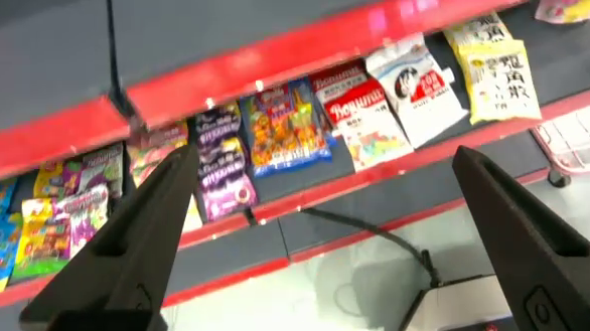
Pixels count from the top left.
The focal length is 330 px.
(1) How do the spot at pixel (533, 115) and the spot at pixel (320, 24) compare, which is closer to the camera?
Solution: The spot at pixel (320, 24).
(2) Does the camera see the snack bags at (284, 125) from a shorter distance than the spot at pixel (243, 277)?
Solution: Yes.
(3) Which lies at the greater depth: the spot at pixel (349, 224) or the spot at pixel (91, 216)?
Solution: The spot at pixel (349, 224).
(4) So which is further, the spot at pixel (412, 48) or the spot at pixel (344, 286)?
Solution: The spot at pixel (344, 286).
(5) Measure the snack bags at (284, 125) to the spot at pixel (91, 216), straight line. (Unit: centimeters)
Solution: 45cm.
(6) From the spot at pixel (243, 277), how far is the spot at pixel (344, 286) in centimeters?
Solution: 33cm.
